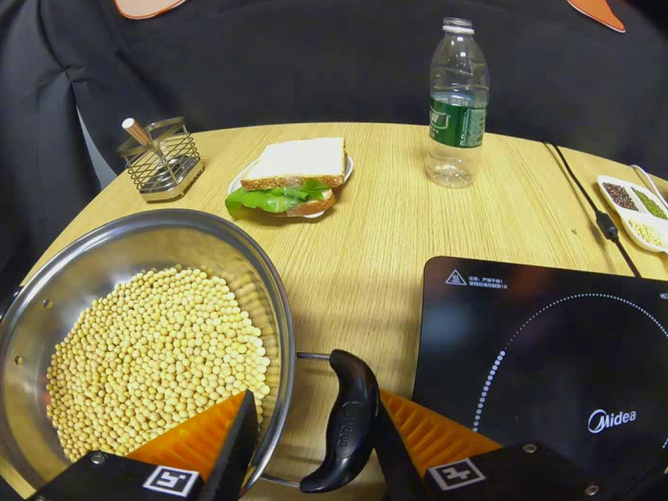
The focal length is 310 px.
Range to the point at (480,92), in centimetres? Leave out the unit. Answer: 26.4
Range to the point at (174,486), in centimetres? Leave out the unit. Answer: 4.9
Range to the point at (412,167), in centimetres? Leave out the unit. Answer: 39.1
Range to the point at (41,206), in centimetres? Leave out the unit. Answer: 68.5
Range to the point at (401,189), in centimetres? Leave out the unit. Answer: 35.3
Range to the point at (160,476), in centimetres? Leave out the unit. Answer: 5.2
